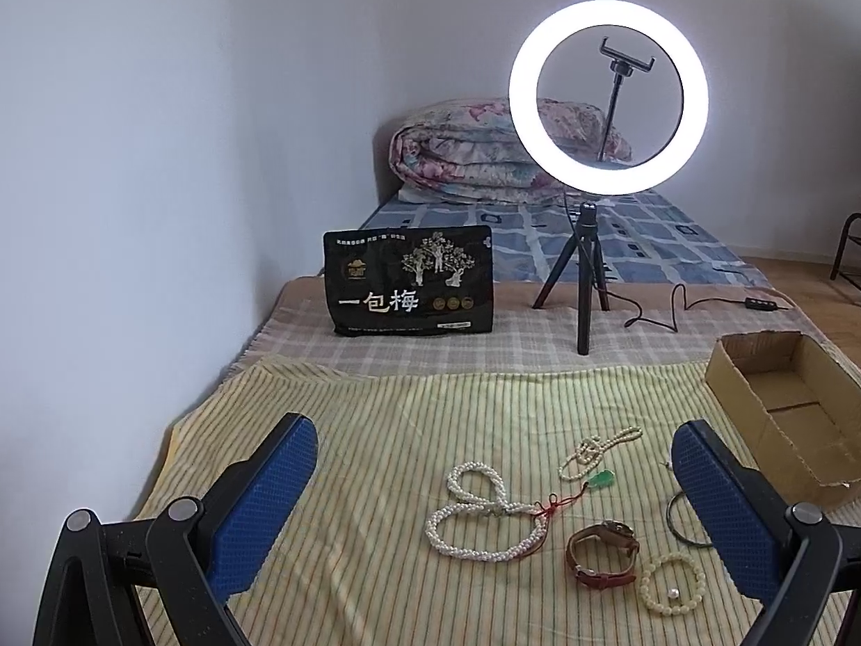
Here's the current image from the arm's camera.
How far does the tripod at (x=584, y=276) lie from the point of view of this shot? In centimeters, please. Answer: 58.6 cm
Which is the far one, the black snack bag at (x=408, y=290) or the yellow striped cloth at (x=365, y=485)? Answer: The black snack bag
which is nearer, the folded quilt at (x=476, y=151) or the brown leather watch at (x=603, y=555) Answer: The brown leather watch
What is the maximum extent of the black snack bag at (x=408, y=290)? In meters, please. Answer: 0.238 m
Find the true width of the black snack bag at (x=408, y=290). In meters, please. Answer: 0.151 m
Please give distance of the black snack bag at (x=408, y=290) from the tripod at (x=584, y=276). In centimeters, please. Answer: 24.5 cm
